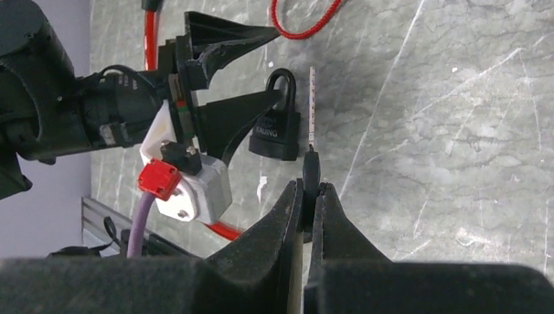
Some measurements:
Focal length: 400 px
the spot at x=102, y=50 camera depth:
747 millimetres
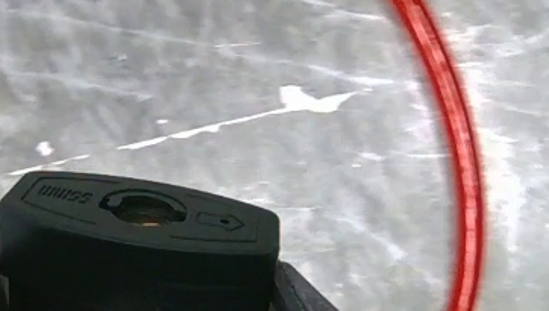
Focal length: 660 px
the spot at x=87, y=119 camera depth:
317 millimetres
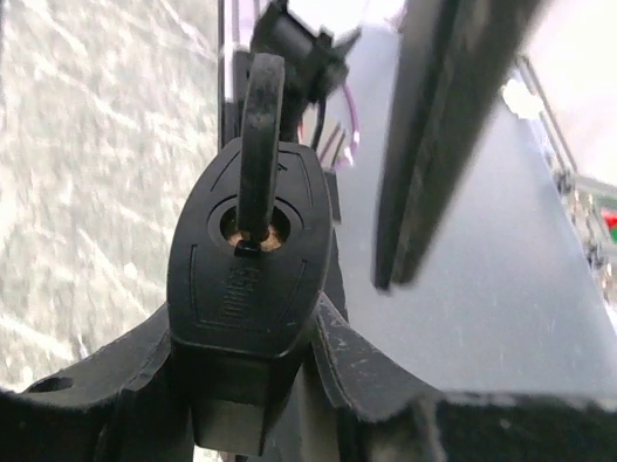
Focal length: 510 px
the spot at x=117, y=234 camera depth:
407 millimetres
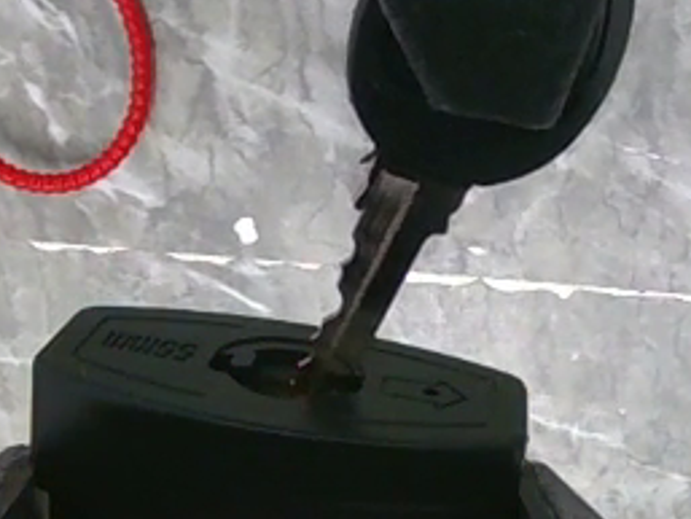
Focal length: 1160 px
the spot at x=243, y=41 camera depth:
297 millimetres
